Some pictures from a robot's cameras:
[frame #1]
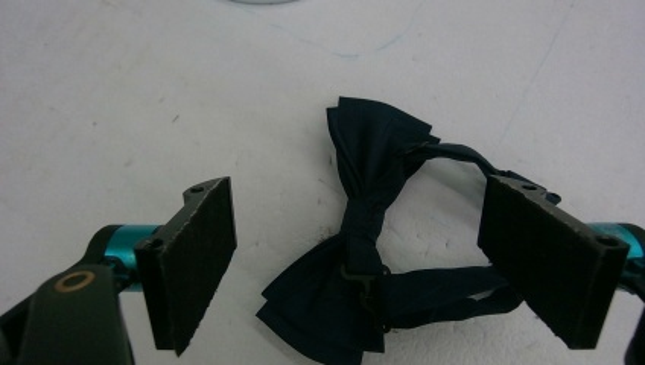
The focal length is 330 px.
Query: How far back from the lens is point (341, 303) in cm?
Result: 13.4
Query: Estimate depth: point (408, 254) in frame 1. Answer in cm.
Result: 15.0
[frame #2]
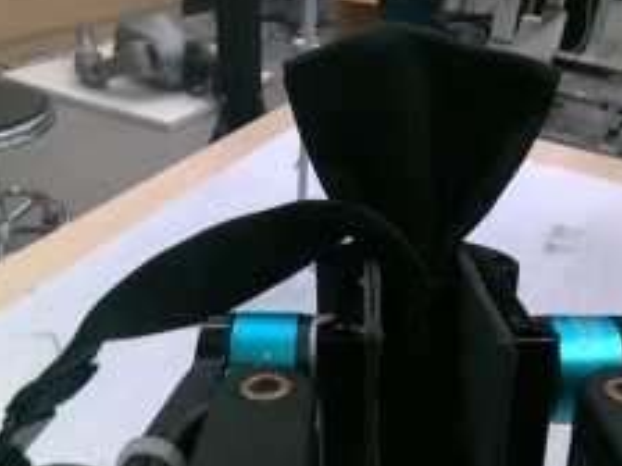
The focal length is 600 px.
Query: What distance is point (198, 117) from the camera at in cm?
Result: 229.0
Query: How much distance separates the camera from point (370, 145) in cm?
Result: 9.1
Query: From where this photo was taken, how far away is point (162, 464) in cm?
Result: 6.2
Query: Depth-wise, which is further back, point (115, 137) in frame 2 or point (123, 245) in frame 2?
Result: point (115, 137) in frame 2
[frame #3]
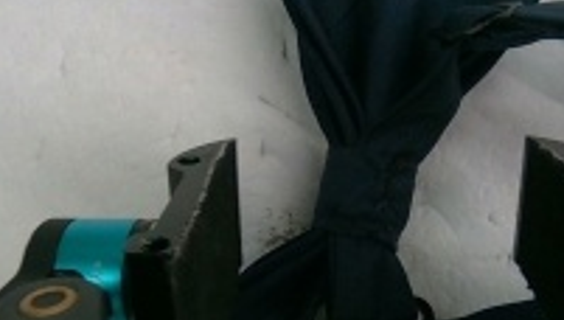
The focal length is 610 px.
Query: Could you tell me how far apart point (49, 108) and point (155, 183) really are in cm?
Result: 2.8
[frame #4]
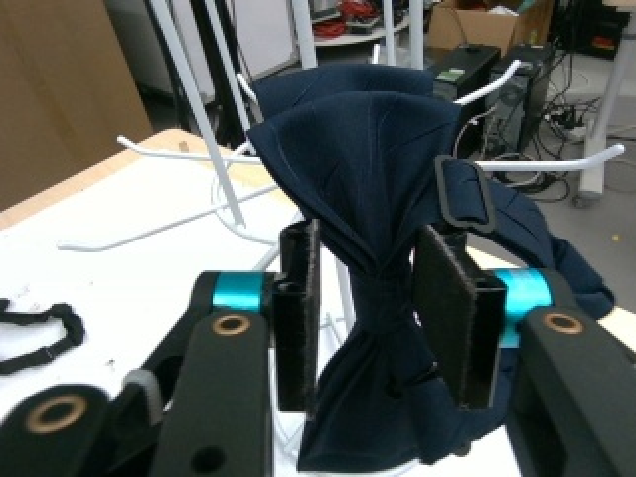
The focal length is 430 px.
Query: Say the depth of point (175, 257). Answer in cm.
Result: 46.8
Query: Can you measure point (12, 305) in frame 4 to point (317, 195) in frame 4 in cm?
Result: 46.3
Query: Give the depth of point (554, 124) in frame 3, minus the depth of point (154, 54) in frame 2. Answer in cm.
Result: -224.5
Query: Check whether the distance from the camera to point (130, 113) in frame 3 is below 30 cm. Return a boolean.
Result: True
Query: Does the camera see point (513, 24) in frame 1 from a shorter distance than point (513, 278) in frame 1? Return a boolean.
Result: False
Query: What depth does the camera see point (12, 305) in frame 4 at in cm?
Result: 44.1
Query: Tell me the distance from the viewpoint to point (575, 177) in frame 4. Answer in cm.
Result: 154.7
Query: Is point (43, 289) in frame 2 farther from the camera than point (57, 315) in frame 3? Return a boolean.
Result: True
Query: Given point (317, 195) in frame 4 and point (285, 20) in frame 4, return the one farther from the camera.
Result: point (285, 20) in frame 4
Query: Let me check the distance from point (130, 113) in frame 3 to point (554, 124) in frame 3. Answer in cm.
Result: 8.7
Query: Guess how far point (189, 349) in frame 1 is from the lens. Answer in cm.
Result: 14.3
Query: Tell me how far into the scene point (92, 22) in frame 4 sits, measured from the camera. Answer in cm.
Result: 172.7
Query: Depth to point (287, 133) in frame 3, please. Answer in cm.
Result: 12.6
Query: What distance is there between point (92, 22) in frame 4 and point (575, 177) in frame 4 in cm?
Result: 195.4
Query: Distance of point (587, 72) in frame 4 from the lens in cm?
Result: 217.6
